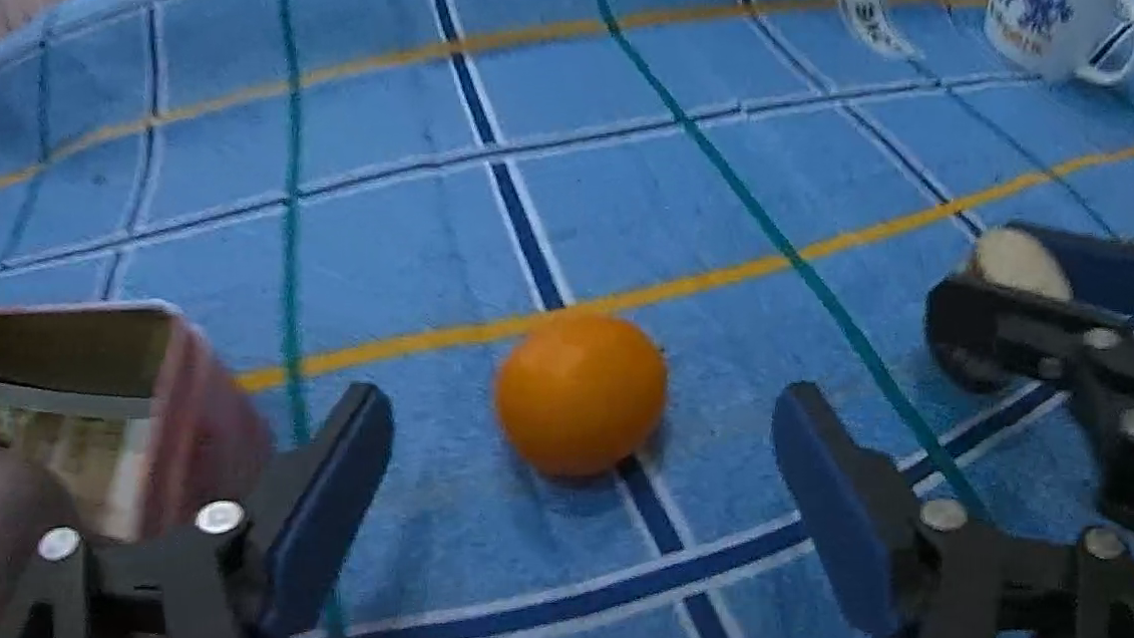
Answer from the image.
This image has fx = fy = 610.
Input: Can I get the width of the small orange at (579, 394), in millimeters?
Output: About 39 millimeters
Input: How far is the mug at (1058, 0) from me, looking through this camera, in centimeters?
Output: About 25.5 centimeters
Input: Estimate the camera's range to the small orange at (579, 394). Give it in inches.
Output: About 4.9 inches
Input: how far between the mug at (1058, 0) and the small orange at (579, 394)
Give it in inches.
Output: About 13.7 inches
